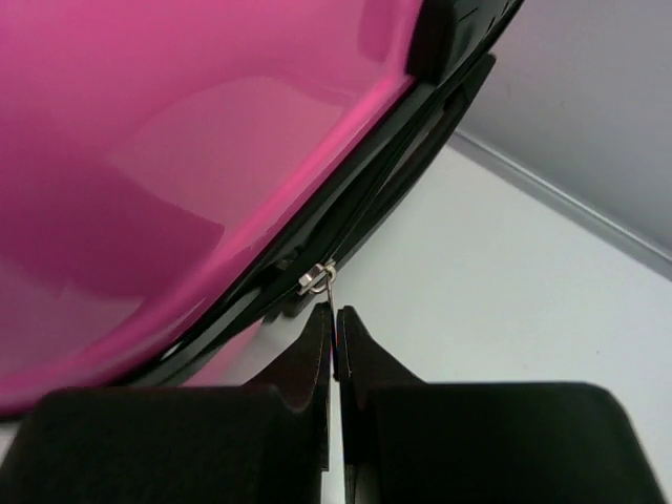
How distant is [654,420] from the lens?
0.259 meters

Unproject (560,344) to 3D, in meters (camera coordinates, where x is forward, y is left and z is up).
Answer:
(0.273, -0.144, -0.058)

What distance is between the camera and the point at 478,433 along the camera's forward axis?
0.105 ft

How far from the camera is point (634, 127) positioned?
32.5 cm

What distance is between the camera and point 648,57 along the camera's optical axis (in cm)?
29.0

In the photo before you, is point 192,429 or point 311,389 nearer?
point 192,429

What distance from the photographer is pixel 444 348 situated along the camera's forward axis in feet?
0.841

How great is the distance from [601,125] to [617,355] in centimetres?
18.7

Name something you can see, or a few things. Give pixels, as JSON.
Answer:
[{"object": "luggage", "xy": [156, 156]}, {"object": "metal slider", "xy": [319, 278]}]

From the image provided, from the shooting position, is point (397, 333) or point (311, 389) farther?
point (397, 333)

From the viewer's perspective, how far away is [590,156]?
0.356 meters

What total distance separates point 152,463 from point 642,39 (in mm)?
377

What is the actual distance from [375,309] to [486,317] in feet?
0.250

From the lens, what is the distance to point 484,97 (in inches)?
14.59

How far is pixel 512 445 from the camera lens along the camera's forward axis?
0.031m

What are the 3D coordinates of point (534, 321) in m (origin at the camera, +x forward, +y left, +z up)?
(0.278, -0.129, -0.044)

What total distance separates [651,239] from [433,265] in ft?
0.684

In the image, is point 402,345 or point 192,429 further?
point 402,345
